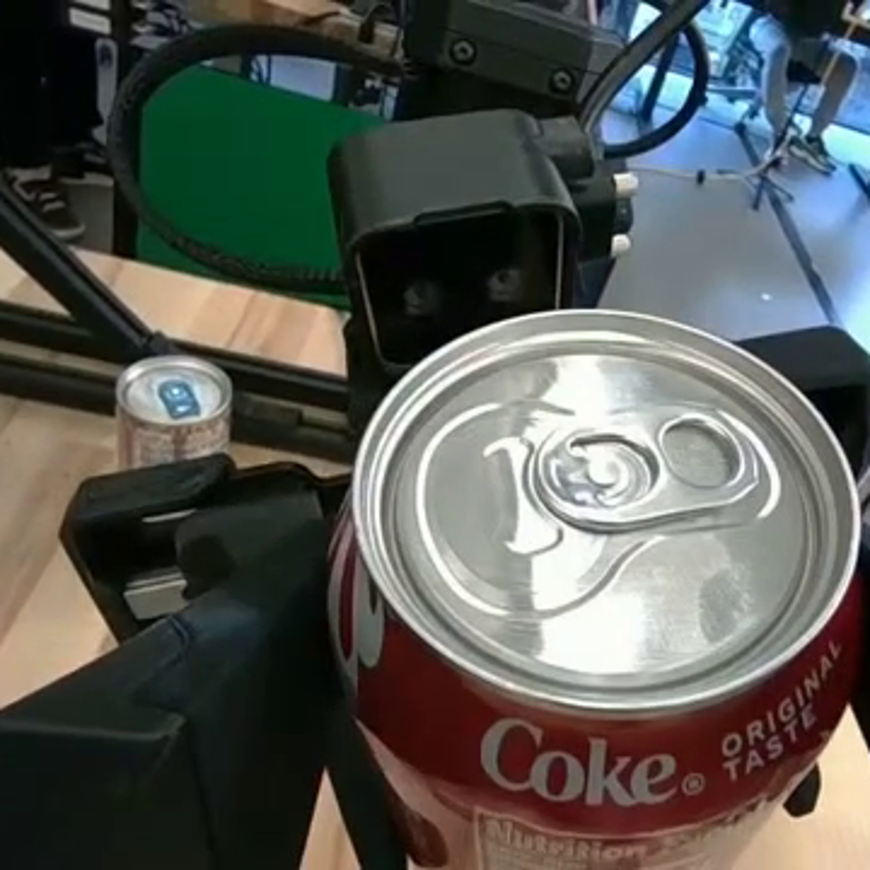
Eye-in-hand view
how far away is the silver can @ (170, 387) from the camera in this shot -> About 14.9 inches from the camera.
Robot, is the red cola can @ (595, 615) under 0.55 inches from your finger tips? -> No.
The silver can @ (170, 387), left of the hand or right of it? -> The answer is left.
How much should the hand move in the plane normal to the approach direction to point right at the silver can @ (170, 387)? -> Move 7.4 inches to the left and 2.4 inches down.
